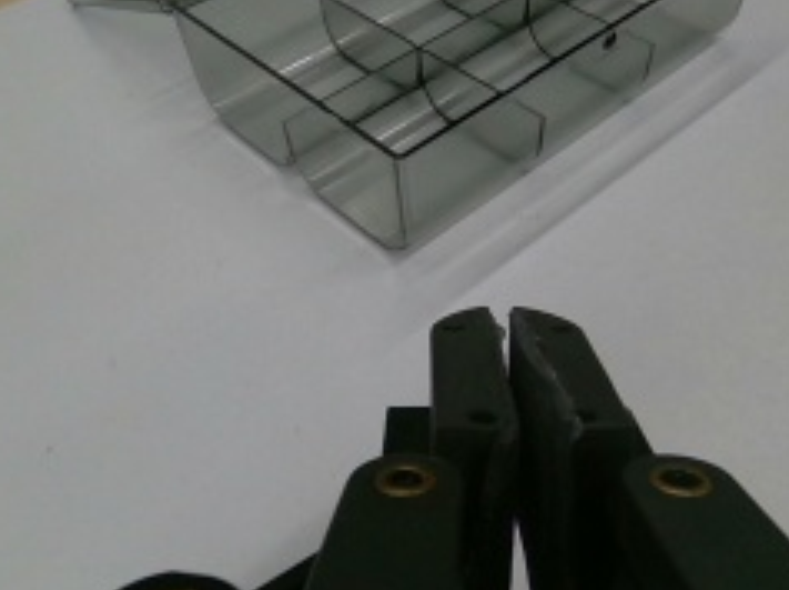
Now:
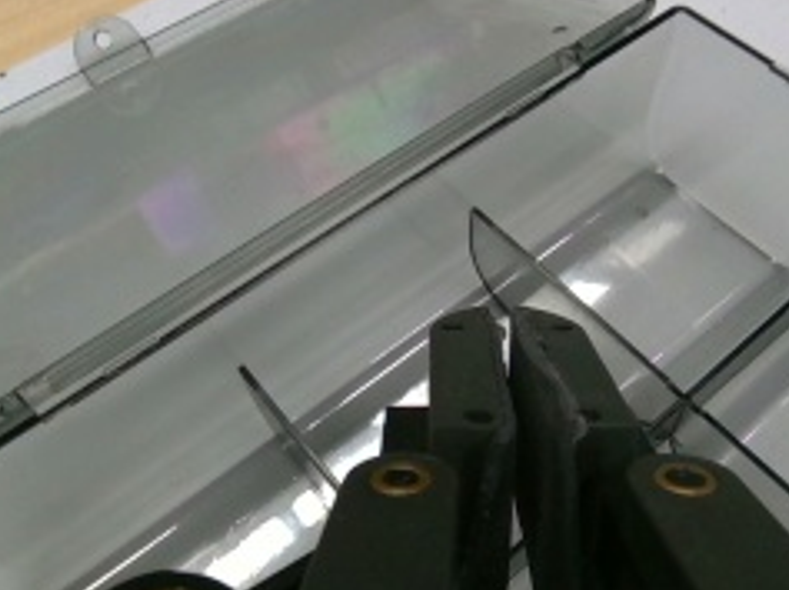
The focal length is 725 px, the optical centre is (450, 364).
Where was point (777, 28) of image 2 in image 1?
out of view
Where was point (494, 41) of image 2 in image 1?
out of view
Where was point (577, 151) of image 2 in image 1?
out of view
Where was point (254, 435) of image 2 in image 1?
[323, 51]
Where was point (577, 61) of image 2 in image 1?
out of view
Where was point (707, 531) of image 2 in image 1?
on the gripper
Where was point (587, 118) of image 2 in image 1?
out of view
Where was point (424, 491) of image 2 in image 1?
on the gripper
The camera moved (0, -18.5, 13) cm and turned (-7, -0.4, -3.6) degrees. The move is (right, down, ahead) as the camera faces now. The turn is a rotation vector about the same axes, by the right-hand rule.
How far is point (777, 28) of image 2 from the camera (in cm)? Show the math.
In image 1: out of view, so can't triangulate
Depth ≈ 21.8 cm
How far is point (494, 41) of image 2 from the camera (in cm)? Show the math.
In image 1: out of view, so can't triangulate
Depth ≈ 19.3 cm
